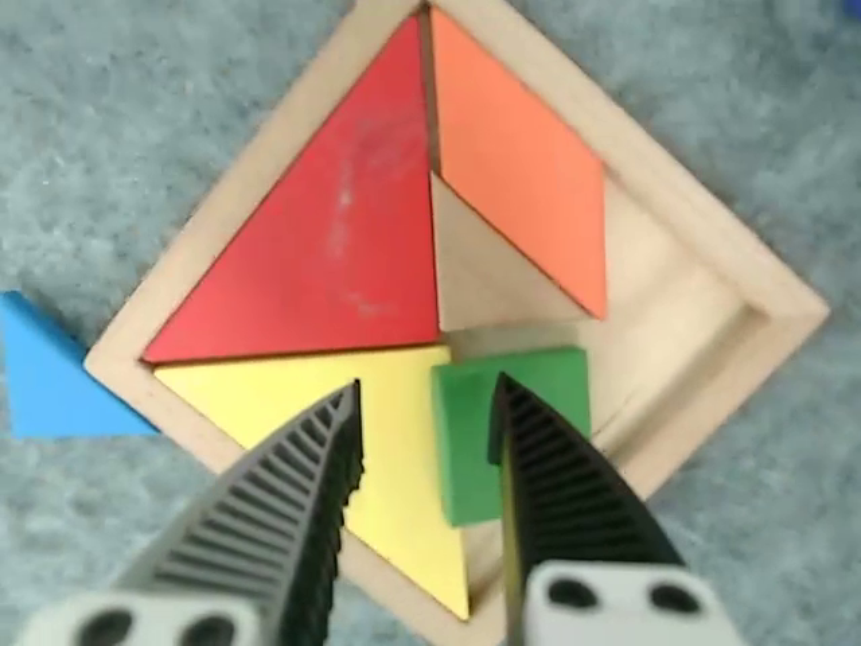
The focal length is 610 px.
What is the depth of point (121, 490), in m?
0.153
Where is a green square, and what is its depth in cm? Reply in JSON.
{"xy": [471, 432], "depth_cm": 13.1}
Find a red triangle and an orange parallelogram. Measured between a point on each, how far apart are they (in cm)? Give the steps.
Red triangle: pixel (335, 228), depth ≈ 13.0 cm
Orange parallelogram: pixel (519, 156), depth ≈ 12.5 cm
Offset across the image ≈ 4.1 cm
Depth offset = 13.0 - 12.5 = 0.5 cm
Straight-line distance = √(offset across the image² + depth offset²) = √(4.1² + 0.5²) = 4.1 cm
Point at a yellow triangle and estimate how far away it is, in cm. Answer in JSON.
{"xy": [390, 451], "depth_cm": 13.8}
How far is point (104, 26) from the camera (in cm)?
13.4
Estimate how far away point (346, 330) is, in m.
0.134
